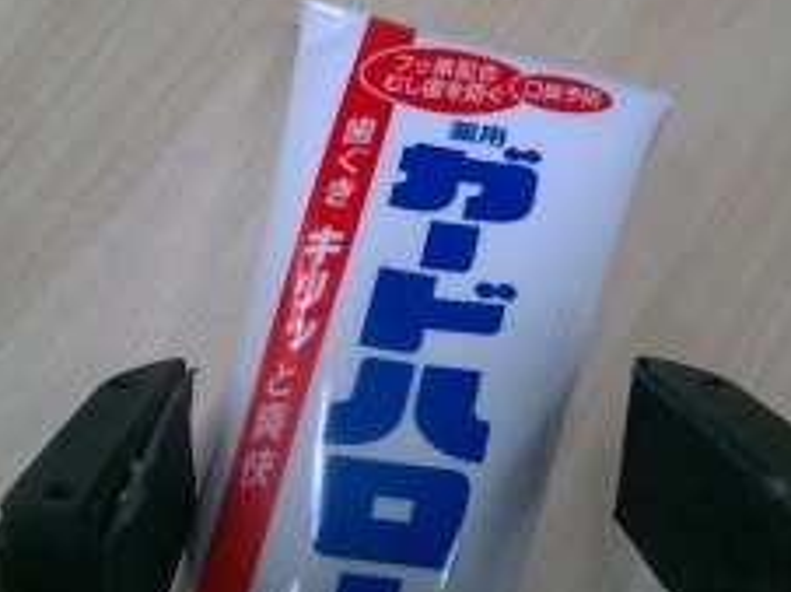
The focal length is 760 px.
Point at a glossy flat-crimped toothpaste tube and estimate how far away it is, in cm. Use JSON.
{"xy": [463, 159], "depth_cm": 11.2}
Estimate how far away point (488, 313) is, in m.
0.103
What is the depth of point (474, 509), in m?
0.094
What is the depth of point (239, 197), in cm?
13.0
